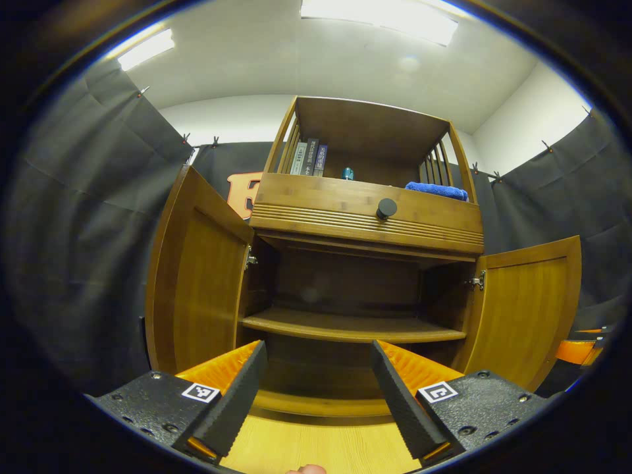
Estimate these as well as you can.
Along the viewing direction, how far away is the spot at (160, 133)? Use centimeters.
About 77.8 cm.
Estimate the camera's range to the spot at (313, 301). Use centimeters.
About 73.0 cm.
Figure out the depth difference between the spot at (316, 127) and the closer spot at (282, 222)
Use centimeters.
About 34.3 cm.
Less than 100 cm from the camera: is that where the spot at (378, 245) is? Reply YES or NO.
YES.
distance from the spot at (378, 245) to the spot at (316, 127)? Use centimeters.
About 65.6 cm.
Estimate the true distance between the spot at (282, 222) and the spot at (334, 182). Use centimeters.
About 15.9 cm.
Estimate depth: the spot at (332, 397). Use centimeters.
About 47.2 cm.
what's the real distance the spot at (160, 133) to the spot at (332, 397)
Use centimeters.
About 153.8 cm.
